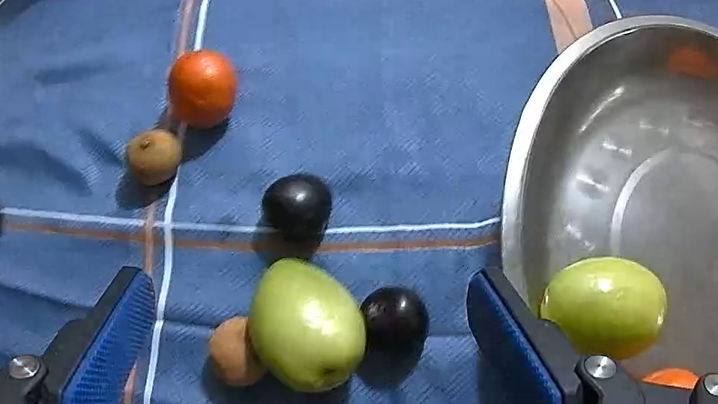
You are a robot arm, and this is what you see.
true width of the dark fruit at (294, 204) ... 0.028 metres
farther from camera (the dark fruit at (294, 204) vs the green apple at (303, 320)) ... The dark fruit
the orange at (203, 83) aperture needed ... 0.031 metres
